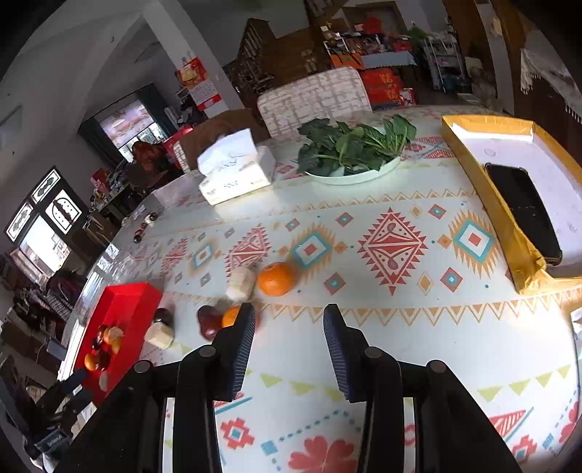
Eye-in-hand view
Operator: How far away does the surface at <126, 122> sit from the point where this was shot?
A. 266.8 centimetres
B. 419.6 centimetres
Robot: B. 419.6 centimetres
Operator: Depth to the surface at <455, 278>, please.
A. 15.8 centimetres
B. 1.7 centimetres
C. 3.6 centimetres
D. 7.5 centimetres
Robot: A. 15.8 centimetres
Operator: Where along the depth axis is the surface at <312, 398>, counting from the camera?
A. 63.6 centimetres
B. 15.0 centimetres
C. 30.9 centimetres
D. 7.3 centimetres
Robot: B. 15.0 centimetres
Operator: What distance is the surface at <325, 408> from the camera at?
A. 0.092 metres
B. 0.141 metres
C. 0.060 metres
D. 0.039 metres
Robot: B. 0.141 metres
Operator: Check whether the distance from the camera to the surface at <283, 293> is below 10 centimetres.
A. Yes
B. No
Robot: B. No
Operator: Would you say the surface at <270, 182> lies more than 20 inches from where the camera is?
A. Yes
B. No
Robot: B. No
